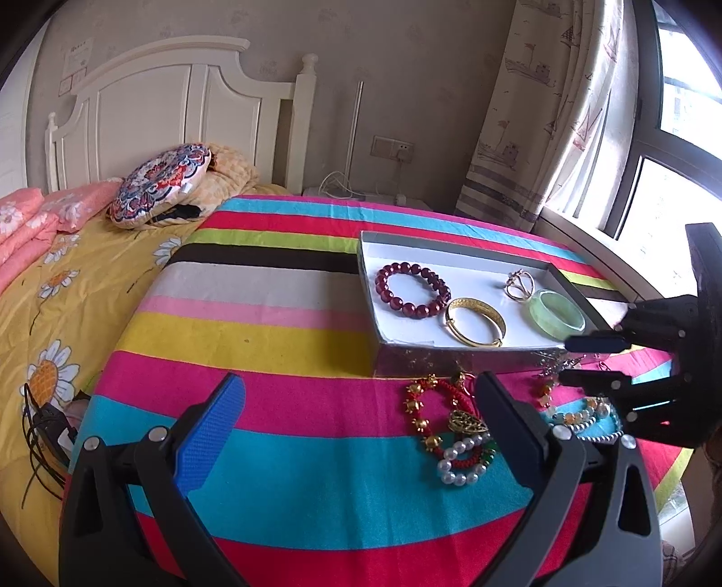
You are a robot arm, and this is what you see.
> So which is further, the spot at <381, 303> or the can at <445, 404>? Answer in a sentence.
I can't see the can here.
